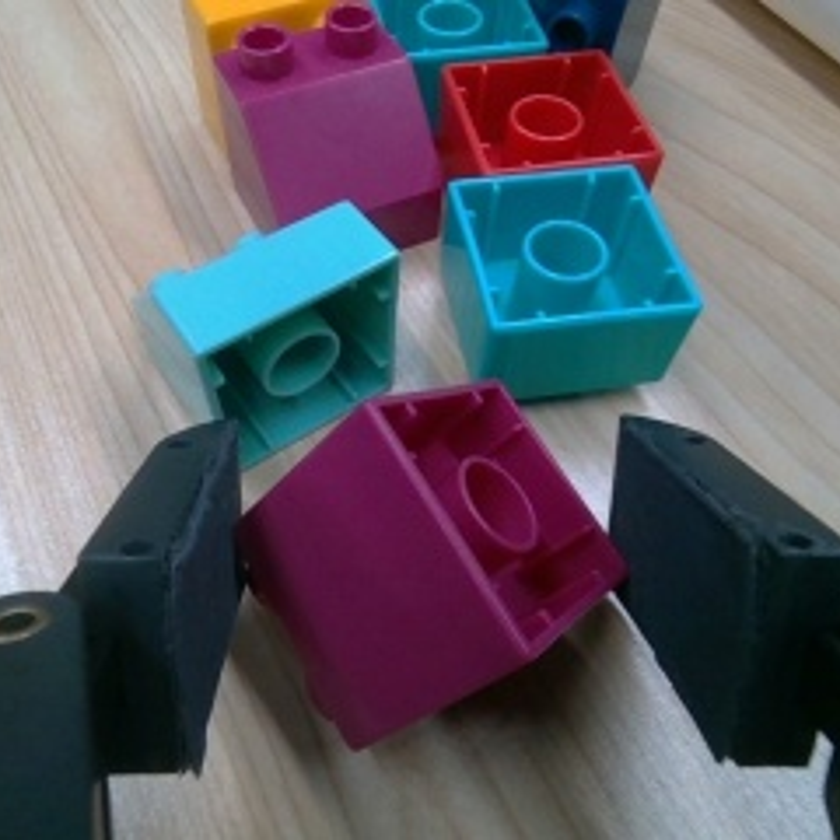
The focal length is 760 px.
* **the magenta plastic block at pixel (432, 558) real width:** 4 centimetres
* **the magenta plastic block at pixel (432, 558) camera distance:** 7 centimetres
